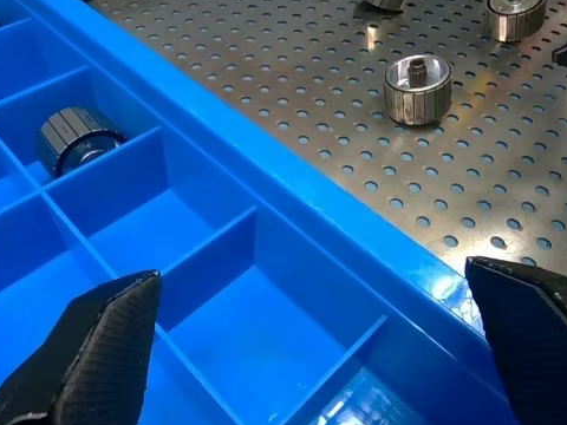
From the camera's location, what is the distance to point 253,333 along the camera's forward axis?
0.174m

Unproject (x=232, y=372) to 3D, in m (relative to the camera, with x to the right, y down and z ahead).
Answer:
(-0.018, 0.057, 0.165)

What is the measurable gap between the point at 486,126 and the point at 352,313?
171 mm

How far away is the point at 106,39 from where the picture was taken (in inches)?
7.39

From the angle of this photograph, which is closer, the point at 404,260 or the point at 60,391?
the point at 60,391

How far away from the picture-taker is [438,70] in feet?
0.824

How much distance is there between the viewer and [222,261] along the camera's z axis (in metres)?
0.167

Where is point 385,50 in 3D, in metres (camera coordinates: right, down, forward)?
(0.068, -0.108, 0.311)

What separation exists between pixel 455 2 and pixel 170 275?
12.71 inches

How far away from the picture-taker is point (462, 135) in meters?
0.262

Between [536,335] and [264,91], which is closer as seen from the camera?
[536,335]

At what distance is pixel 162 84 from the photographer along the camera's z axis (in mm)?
170

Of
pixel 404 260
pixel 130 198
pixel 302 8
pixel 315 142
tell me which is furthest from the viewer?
pixel 302 8

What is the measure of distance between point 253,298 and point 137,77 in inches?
3.81

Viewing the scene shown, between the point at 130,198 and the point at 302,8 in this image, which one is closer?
the point at 130,198

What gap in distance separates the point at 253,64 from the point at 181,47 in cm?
5.2

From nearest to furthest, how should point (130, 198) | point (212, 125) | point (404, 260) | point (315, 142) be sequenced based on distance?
point (404, 260) < point (212, 125) < point (130, 198) < point (315, 142)

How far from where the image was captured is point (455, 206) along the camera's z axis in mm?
230

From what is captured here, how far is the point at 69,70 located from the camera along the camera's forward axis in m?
0.226

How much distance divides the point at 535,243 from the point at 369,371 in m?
0.110

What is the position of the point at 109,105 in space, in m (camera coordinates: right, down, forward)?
(-0.080, -0.049, 0.212)

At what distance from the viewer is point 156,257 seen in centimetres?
19.1

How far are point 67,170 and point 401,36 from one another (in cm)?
24.2
